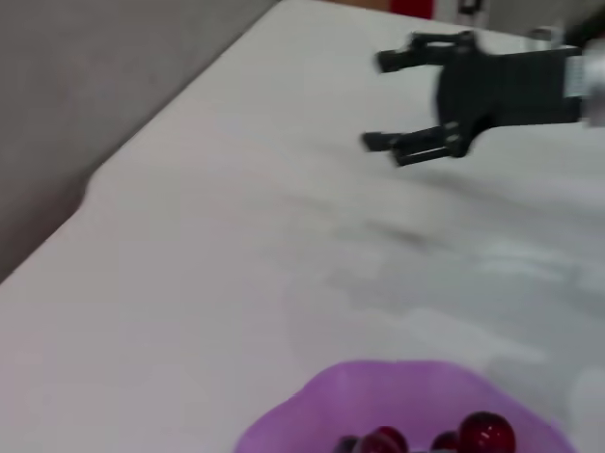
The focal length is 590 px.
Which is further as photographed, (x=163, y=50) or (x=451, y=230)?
(x=163, y=50)

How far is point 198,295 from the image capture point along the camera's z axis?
1.615 feet

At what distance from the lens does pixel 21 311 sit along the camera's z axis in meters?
0.49

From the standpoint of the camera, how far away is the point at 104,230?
55.1cm

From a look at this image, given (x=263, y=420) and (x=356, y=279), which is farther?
(x=356, y=279)

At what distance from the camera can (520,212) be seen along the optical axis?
1.663ft

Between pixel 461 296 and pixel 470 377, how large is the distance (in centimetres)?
7.2

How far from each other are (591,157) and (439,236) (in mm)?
165

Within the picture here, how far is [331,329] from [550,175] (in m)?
0.25

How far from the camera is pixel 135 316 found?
482 mm

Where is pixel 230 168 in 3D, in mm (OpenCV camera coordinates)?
(-73, -59, 595)

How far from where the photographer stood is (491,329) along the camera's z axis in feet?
1.43

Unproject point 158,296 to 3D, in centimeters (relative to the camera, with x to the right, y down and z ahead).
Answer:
(-12.1, 5.9, 49.5)

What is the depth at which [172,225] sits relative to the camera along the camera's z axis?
0.55 meters

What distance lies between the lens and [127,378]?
44.2 cm

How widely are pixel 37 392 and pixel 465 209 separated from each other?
1.232ft

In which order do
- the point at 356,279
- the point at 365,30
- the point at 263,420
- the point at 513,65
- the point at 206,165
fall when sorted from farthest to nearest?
the point at 365,30, the point at 206,165, the point at 356,279, the point at 263,420, the point at 513,65

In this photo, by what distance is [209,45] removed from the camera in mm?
731

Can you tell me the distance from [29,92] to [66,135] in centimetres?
6.2

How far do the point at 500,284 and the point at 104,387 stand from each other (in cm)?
31.0

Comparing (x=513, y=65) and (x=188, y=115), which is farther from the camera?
(x=188, y=115)

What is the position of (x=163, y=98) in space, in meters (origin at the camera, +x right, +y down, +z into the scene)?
(-0.163, -0.150, 0.692)

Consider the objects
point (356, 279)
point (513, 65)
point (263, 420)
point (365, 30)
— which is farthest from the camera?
point (365, 30)
